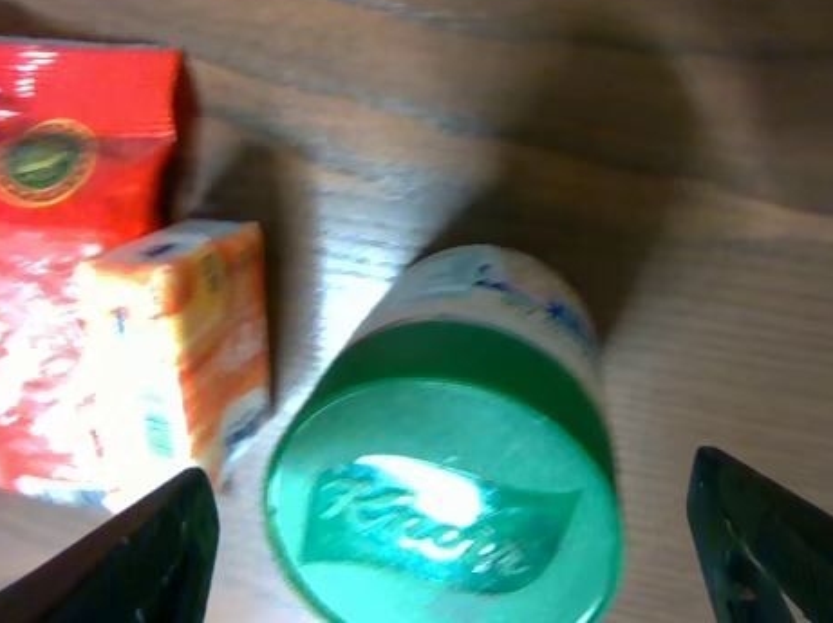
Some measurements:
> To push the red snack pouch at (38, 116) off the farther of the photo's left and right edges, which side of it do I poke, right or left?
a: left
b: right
a
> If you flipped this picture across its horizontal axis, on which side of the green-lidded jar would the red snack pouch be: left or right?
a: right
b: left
b
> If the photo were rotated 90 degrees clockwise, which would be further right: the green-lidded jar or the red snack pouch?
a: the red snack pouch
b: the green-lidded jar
a
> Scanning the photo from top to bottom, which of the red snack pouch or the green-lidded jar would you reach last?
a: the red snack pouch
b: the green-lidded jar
b
